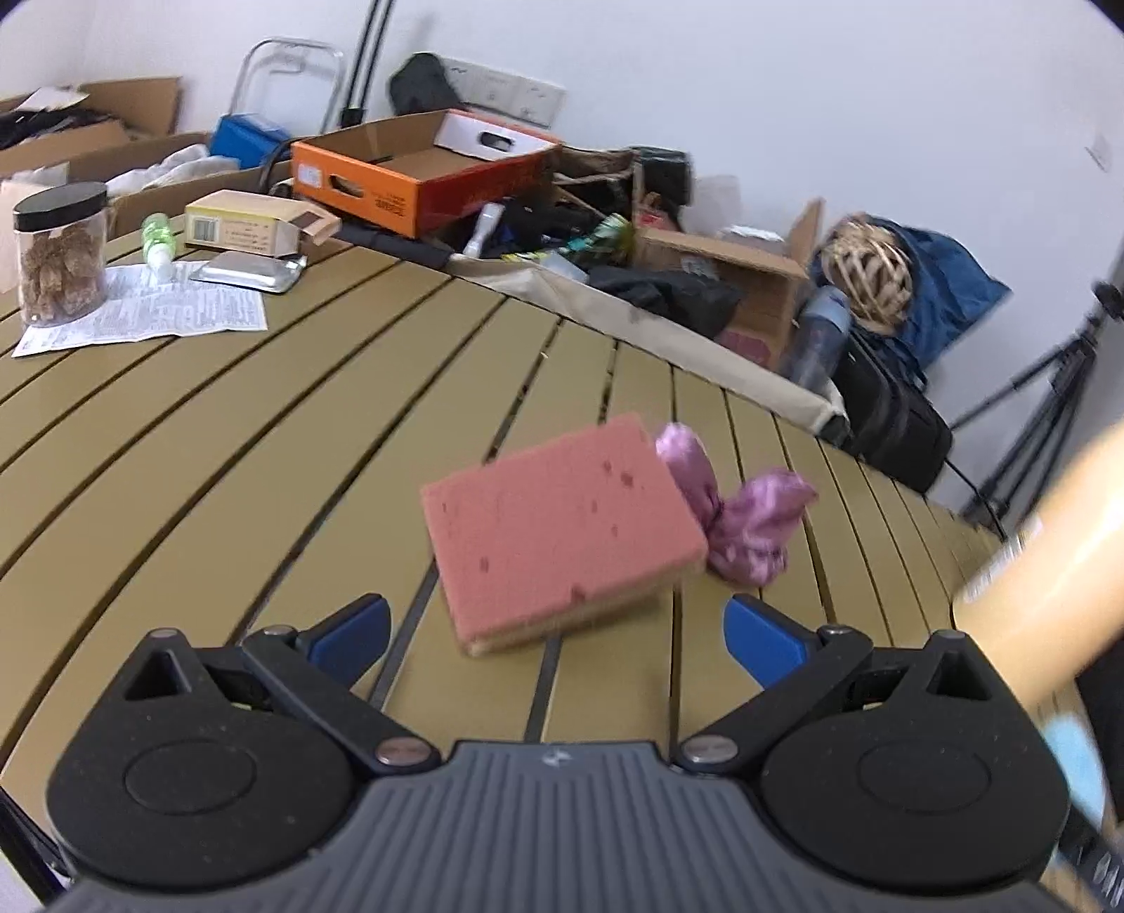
Operator: How wide does the pink sponge @ column 563, row 527 measure?
Robot: roughly 10.1 cm
Operator: How much distance separates the camera from the foil pouch @ column 246, row 272?
Robot: roughly 36.2 cm
Operator: closest to cam between the carton @ column 253, row 223 and the printed sheet @ column 148, row 310?
Robot: the printed sheet
Operator: What's the camera's distance to the crumpled purple cloth @ column 745, row 520?
Robot: roughly 26.6 cm
Operator: Distance of the slatted table @ column 211, row 450 relative to the printed sheet @ column 148, row 310?
Robot: roughly 18.1 cm
